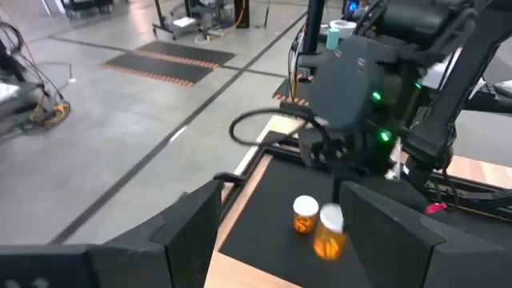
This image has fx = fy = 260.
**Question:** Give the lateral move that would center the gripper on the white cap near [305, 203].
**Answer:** Right: 7.7 centimeters

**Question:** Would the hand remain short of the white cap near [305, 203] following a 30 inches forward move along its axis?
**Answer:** No

